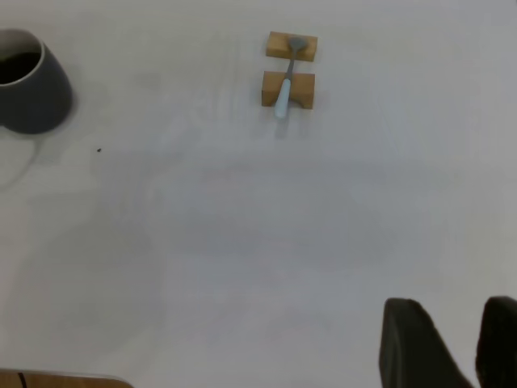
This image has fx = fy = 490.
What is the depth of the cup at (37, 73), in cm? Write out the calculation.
Real size ~ 10.2 cm
Endpoints: (37, 38), (37, 133)
Size in pixels = 133 - 38 = 95 px
Distance = focal length * real size / size in pixels = 490 * 10.2 / 95 = 52.6 cm
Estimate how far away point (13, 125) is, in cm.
54.1
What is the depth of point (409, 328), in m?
0.104
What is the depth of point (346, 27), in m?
0.642
